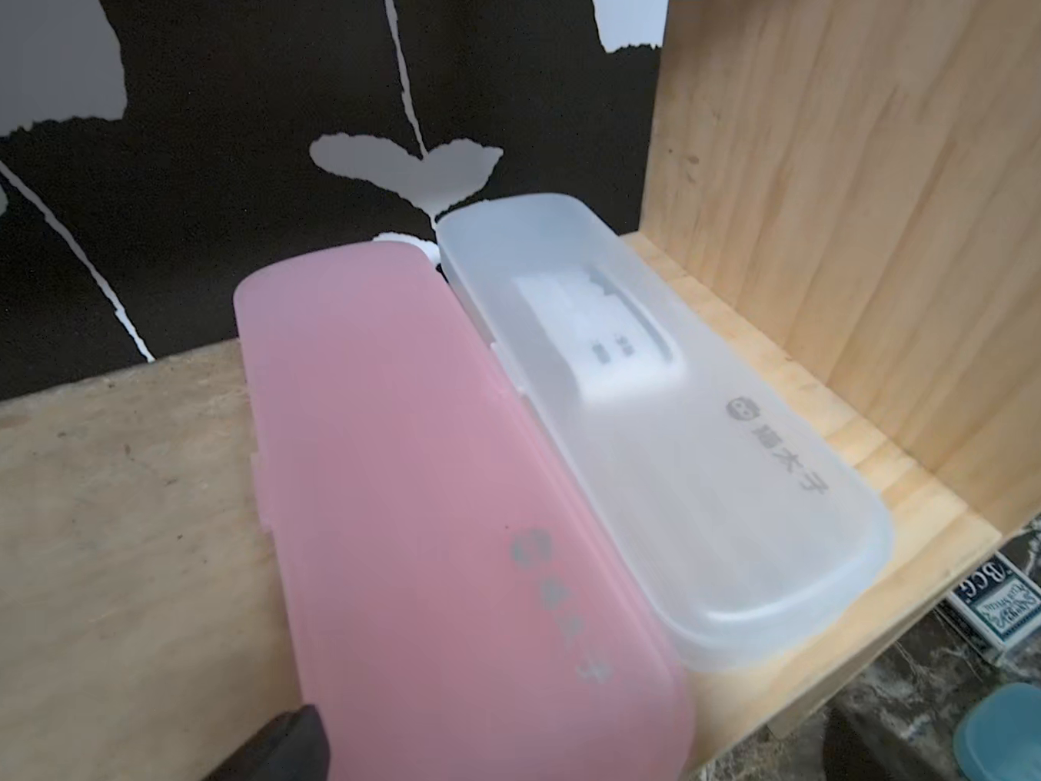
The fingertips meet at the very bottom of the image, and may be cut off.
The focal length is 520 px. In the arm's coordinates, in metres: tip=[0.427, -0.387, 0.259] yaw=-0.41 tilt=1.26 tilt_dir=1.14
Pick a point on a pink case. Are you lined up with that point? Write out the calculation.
Pink case: at (449, 555)
Going straight down, the gripper lands at: (574, 746)
Gap right in the image ≈ -0.030 m
Gap up in the image ≈ 0.038 m
Image right, in the arm's axes = (cos(yaw), sin(yaw)) = (cos(-0.41), sin(-0.41)) = (0.917, -0.399)
Image up, in the arm's axes = (-sin(yaw), cos(yaw)) = (0.399, 0.917)
Move = gap right × image right + gap up × image up = -0.030 × (0.917, -0.399) + 0.038 × (0.399, 0.917) = (-0.012, 0.047) m
New position = tip + move = (0.427, -0.387) + (-0.012, 0.047) = (0.415, -0.340) m
Length of the move = √((-0.012)² + 0.047²) = 0.049 m
Lined up (within 0.02 m)? 0.049 ≥ 0.02, so no
